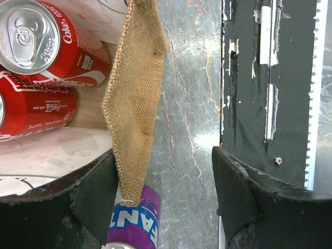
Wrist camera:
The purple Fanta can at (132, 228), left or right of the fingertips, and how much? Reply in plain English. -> To be in line with the purple Fanta can at (132, 228), the fingertips should slide 3 centimetres left.
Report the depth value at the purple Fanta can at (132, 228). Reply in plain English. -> From the lens, the purple Fanta can at (132, 228) is about 18 centimetres away.
